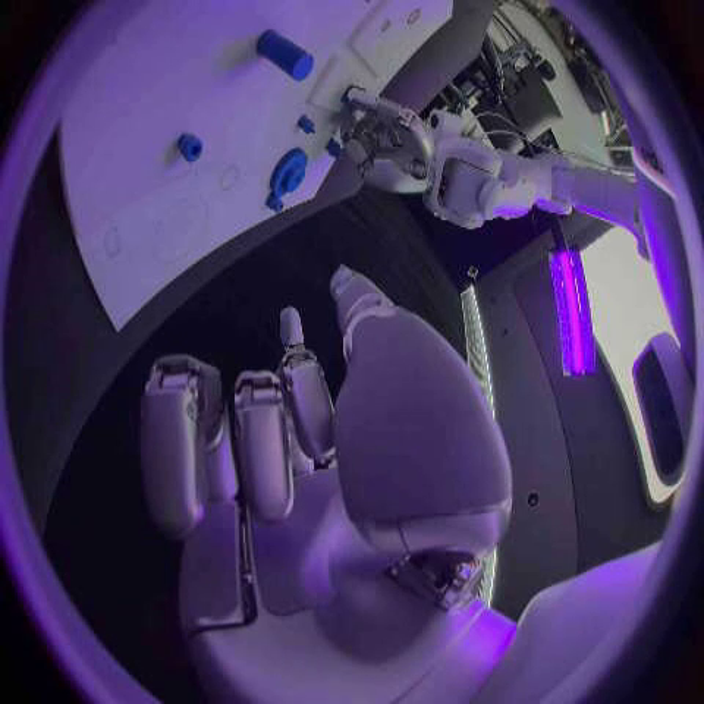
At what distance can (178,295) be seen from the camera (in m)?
0.19

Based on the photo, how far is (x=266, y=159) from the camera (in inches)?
6.68

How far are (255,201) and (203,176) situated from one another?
109 millimetres

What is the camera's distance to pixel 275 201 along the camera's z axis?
0.24 meters

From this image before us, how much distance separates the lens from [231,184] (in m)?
0.15

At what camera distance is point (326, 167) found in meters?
0.31

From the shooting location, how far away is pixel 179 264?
0.16 m

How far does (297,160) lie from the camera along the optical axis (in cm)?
20.0

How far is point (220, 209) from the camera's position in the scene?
0.17 meters

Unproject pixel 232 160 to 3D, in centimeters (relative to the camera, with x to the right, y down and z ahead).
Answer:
(-10.6, -14.2, 13.1)

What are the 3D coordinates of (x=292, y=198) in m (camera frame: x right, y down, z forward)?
(-0.096, -0.217, 0.302)

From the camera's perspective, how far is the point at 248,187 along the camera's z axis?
0.18 metres

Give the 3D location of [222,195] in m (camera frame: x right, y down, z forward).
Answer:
(-0.128, -0.128, 0.154)
